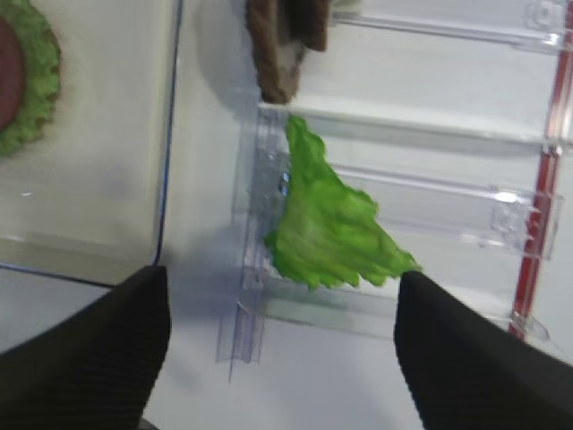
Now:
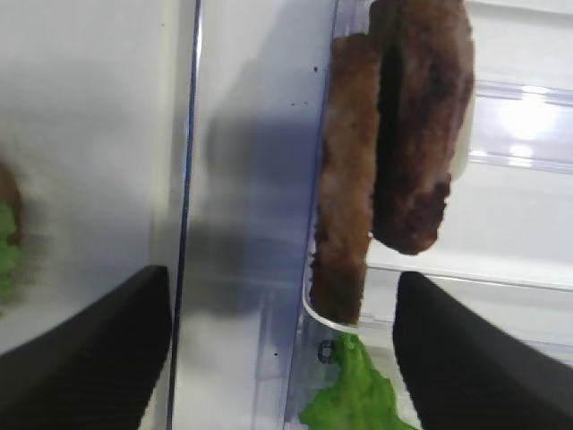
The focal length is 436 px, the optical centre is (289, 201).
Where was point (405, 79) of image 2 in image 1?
out of view
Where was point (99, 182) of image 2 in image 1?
[118, 46]
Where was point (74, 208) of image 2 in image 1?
[98, 66]
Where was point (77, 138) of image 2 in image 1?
[104, 12]
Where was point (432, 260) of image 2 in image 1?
[365, 112]
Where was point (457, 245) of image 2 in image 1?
[384, 100]
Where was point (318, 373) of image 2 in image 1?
[276, 205]
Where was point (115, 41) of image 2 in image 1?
out of view
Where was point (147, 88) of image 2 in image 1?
out of view
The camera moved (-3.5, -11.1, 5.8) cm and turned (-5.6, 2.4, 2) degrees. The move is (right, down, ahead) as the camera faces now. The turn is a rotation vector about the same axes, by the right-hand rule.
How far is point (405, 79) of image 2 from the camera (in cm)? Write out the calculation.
In image 1: out of view, so can't triangulate
Estimated depth ≈ 10.6 cm
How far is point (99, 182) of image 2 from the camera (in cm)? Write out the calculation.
In image 1: (118, 46)
Lens distortion: small
With the camera's turn undone = (118, 46) rotated by (5.6, -2.4, -2) degrees = (83, 0)
Disparity in y = 0 − 182 = -182 px
Pixels from centre = 0 − 201 = -201 px
Depth = (focal length × move down − pixels from centre × move ahead) ÷ disparity = (436 × (-11.1) − (-201) × 5.8) ÷ (-182) = (-4839.6 − (-1165.8)) ÷ (-182) = -3673.8 ÷ (-182) = 20.2 cm
